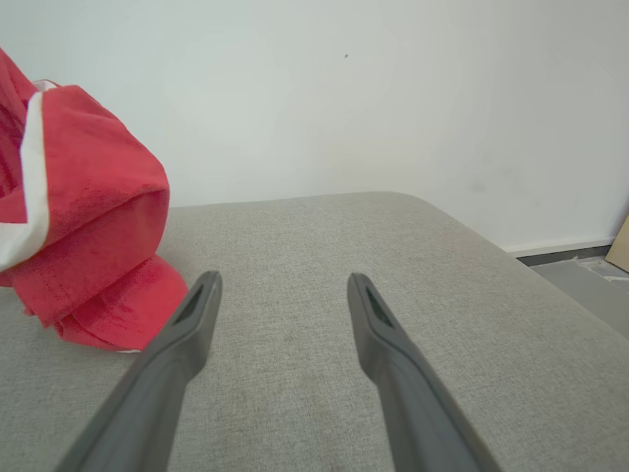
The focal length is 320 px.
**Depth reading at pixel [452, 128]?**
0.726 m, roughly.

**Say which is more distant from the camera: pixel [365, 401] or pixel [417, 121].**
Pixel [417, 121] lies farther out.

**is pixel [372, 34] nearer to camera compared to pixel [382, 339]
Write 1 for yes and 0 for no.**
0

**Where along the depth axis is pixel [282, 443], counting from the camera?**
Roughly 0.163 m.

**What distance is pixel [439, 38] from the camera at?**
The camera is 0.640 m from pixel [439, 38].

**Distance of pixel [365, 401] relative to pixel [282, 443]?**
Around 0.056 m, point to point.

